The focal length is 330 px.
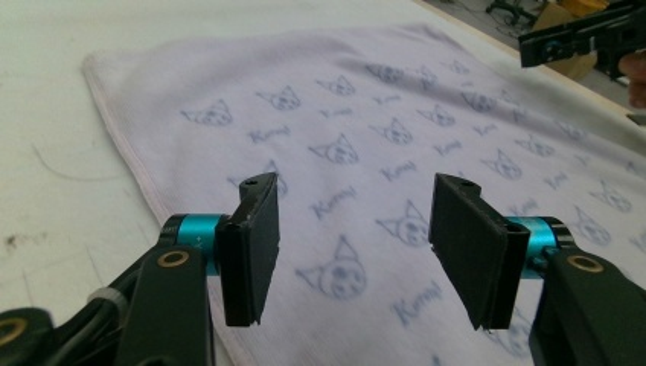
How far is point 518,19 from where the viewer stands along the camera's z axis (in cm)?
313.0

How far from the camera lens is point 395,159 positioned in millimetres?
212

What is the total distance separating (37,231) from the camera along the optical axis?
0.130m

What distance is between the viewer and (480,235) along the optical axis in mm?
77

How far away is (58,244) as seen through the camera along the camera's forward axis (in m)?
0.128

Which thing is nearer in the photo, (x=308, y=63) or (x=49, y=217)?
(x=49, y=217)

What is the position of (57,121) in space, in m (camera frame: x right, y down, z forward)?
(-0.139, -0.032, 0.171)

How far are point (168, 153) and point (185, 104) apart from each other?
45 millimetres

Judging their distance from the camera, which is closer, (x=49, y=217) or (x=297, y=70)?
(x=49, y=217)

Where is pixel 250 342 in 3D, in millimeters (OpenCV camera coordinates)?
(-26, 58, 119)

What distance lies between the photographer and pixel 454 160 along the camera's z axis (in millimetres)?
225

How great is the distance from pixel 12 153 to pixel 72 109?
0.039 m

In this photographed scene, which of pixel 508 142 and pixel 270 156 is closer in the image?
pixel 270 156

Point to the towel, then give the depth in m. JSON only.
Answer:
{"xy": [364, 115], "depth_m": 0.240}

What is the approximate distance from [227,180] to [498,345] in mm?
145

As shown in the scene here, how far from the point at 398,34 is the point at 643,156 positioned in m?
0.261

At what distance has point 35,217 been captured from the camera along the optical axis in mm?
133

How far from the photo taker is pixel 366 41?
0.334 m
